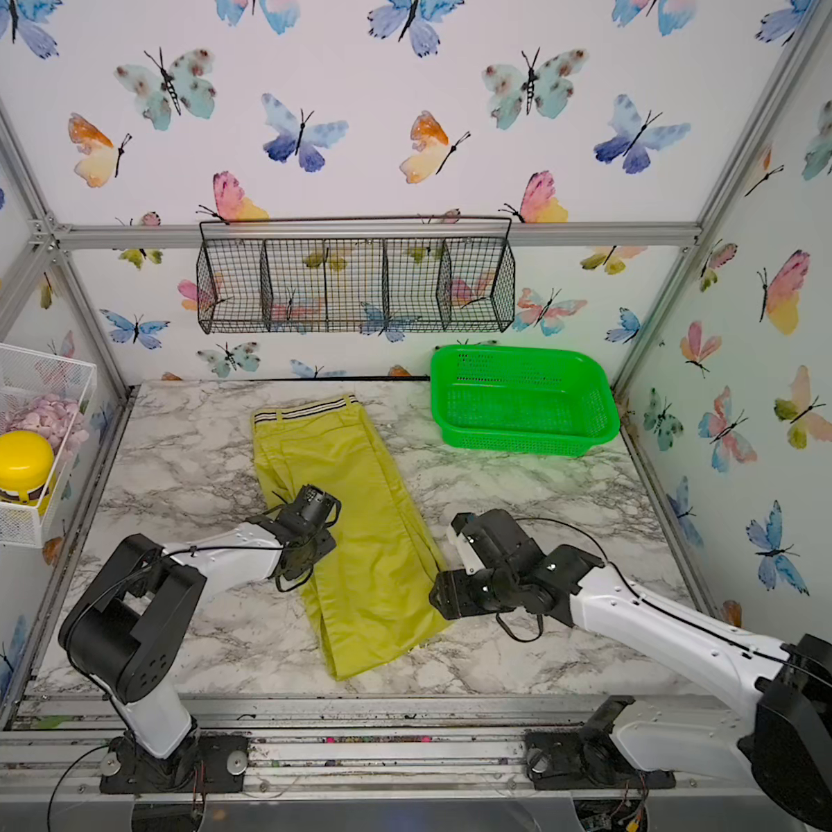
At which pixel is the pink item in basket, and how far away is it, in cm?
(57, 418), 70.1 cm
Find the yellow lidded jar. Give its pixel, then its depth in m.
(18, 464), 0.643 m
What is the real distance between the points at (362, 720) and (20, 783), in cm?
49.7
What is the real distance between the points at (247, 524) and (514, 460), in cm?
65.5
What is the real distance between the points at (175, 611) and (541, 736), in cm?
60.3
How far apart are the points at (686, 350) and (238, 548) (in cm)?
95.1
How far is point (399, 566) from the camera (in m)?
0.933
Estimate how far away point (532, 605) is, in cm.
60.4
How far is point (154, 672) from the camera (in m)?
0.483
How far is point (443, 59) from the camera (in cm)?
77.1
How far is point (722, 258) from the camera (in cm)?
93.0
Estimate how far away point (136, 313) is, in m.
1.114
